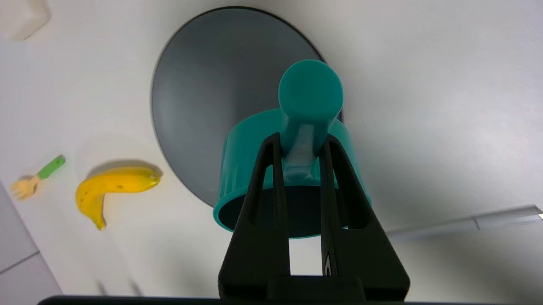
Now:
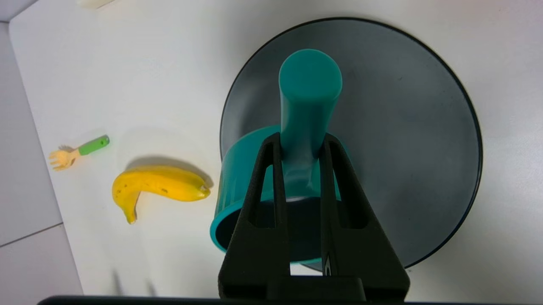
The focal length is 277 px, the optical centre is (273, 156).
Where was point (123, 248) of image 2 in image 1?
[100, 255]
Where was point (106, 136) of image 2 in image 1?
[61, 155]
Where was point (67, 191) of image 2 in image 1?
[36, 218]
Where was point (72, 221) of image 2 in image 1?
[48, 245]
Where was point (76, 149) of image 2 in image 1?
[35, 175]
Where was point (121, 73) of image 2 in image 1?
[62, 95]
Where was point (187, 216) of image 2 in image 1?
[148, 207]
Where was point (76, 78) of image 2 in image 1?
[20, 109]
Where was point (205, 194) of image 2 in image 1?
[156, 181]
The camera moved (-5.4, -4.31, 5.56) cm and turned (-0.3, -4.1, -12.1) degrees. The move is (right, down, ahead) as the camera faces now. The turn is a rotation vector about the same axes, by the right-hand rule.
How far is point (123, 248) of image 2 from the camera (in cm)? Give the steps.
Match in image 1: (100, 255)
Lens distortion: small
Without the rotation = (100, 255) rotated by (0.3, 4.1, 12.1) degrees = (111, 214)
Shift in y = 214 − 248 = -34 px
Pixels from centre = 214 − 156 = 58 px
Depth = (focal length × move down − pixels from centre × move ahead) ÷ shift = (277 × (-4.31) − 58 × 5.56) ÷ (-34) = (-1193.87 − 322.48) ÷ (-34) = -1516.35 ÷ (-34) = 44.6 cm
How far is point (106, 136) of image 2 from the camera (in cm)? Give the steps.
Match in image 1: (61, 155)
Lens distortion: small
Without the rotation = (61, 155) rotated by (0.3, 4.1, 12.1) degrees = (95, 113)
Shift in y = 113 − 136 = -23 px
Pixels from centre = 113 − 156 = -43 px
Depth = (focal length × move down − pixels from centre × move ahead) ÷ shift = (277 × (-4.31) − (-43) × 5.56) ÷ (-23) = (-1193.87 − (-239.08)) ÷ (-23) = -954.79 ÷ (-23) = 41.5 cm
